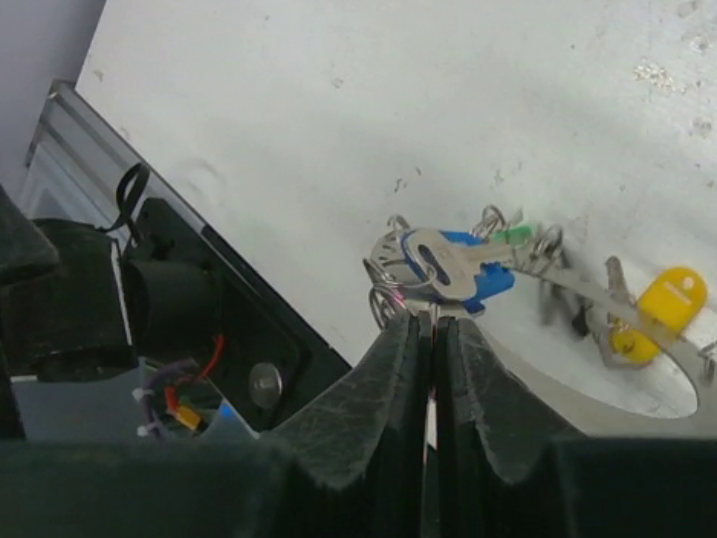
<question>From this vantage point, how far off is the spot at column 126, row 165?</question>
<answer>56.2 cm.</answer>
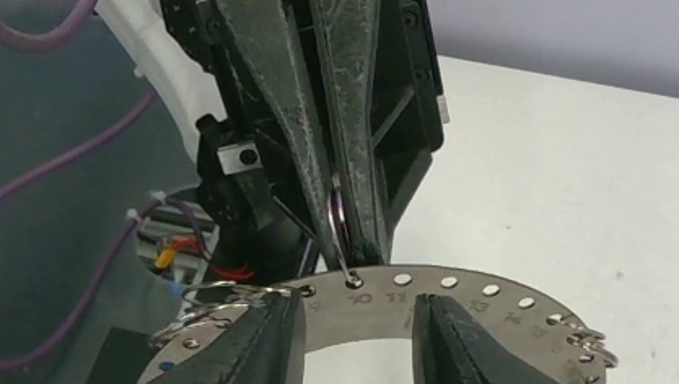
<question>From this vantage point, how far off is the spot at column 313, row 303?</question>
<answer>16.4 cm.</answer>
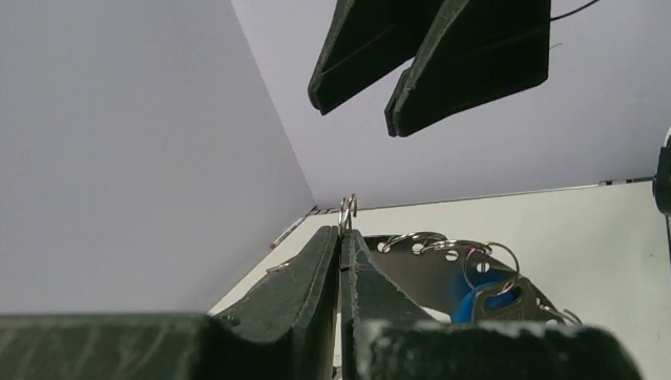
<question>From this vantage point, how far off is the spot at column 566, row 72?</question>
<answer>72.5 cm.</answer>
